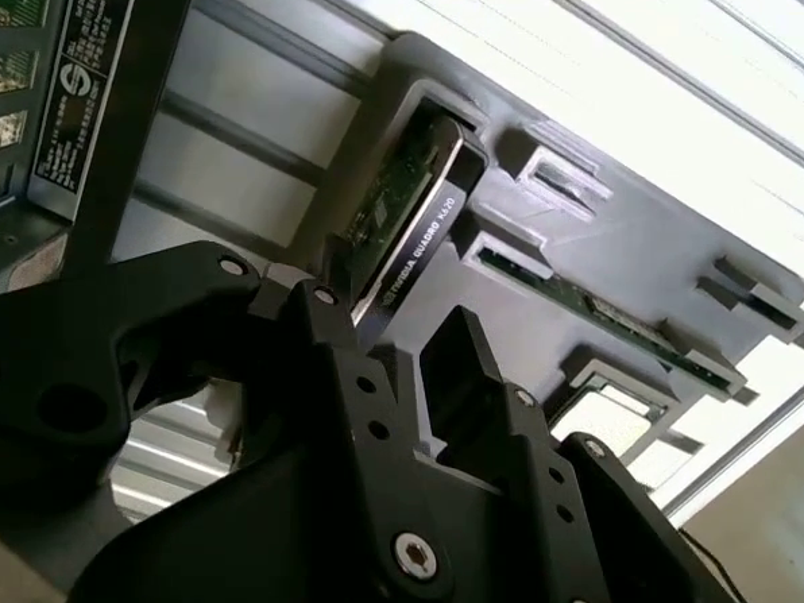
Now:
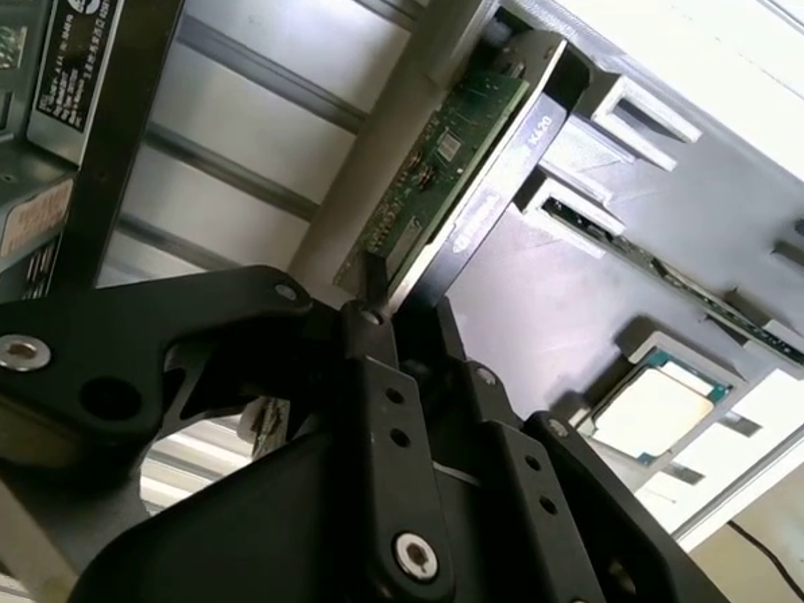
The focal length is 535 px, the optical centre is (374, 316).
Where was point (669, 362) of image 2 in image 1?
[608, 385]
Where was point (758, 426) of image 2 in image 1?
[700, 444]
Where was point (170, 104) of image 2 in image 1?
[153, 164]
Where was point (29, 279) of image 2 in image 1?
hidden
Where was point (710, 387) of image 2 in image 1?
[647, 408]
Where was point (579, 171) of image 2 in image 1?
[516, 219]
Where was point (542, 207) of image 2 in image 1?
[478, 255]
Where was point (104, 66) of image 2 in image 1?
[94, 138]
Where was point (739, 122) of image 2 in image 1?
[657, 175]
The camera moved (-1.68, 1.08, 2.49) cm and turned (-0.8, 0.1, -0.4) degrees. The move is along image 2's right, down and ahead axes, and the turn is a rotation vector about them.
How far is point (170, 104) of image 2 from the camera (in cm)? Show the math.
Same point in image 1: (153, 164)
Lens distortion: small
Corrected for the turn = (153, 164) rotated by (0.8, -0.1, 0.4) degrees = (152, 154)
Shift in y = 154 − 104 = 50 px
Pixels from centre = 154 − 316 = -162 px
Depth = (focal length × move down − pixels from centre × move ahead) ÷ shift = (535 × 1.08 − (-162) × 2.49) ÷ 50 = (577.8 − (-403.38)) ÷ 50 = 981.18 ÷ 50 = 19.6 cm
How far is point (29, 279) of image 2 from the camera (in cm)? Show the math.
Same point in image 1: hidden, so can't triangulate
Depth by eye ≈ 18.6 cm
